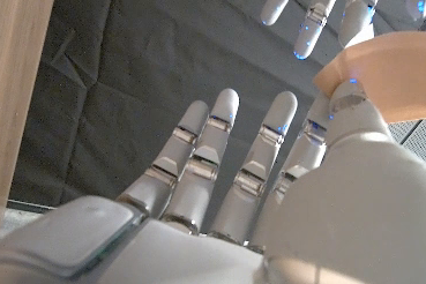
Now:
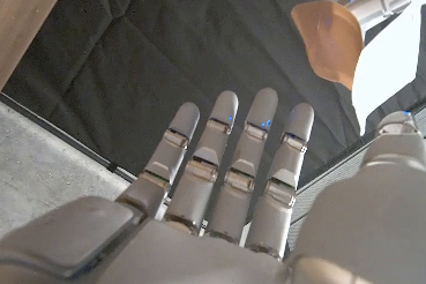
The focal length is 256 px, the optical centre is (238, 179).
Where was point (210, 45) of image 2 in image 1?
[187, 75]
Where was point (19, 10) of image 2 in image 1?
[1, 123]
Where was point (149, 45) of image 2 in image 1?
[130, 99]
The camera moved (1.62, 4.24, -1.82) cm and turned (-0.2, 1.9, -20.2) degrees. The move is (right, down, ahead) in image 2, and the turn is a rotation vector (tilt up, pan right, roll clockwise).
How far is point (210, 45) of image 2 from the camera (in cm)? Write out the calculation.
In image 1: (187, 75)
Lens distortion: small, but non-square pixels can throw off triangulation
Depth ≈ 68.6 cm
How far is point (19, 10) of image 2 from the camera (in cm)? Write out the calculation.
In image 1: (1, 123)
Lens distortion: small, but non-square pixels can throw off triangulation
Depth ≈ 45.0 cm
